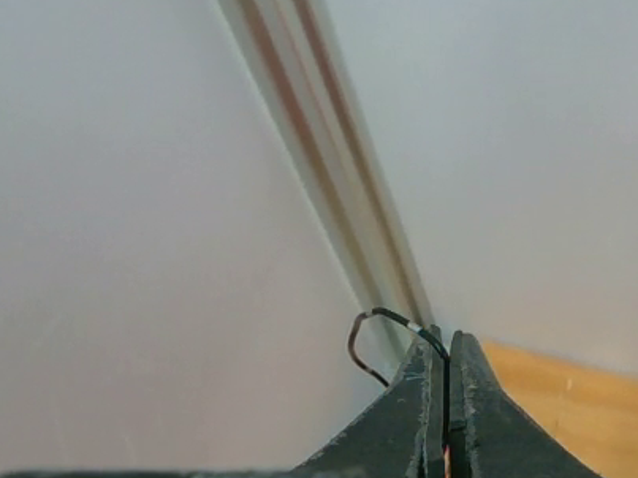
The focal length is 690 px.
Q: Estimate how far from the lens the spot at pixel 262,182 is.
A: Somewhere near 13.2 inches.
Q: What distance is the spot at pixel 163,341 from the camera at?
A: Its depth is about 11.9 inches.
Q: Tell me the distance between the camera and the spot at pixel 540,193.
A: Maybe 12.9 inches.
Q: Give me the range from the camera to the spot at pixel 116,445.
A: That's 11.4 inches.
Q: Compared with the spot at pixel 432,273, is the spot at pixel 11,388 farther from the camera? Answer yes or no.
A: no
Q: How far back from the lens is the spot at pixel 513,233?
A: Approximately 14.2 inches.
Q: Work out how far the spot at pixel 540,193 is from the spot at pixel 11,388.
A: ~9.3 inches
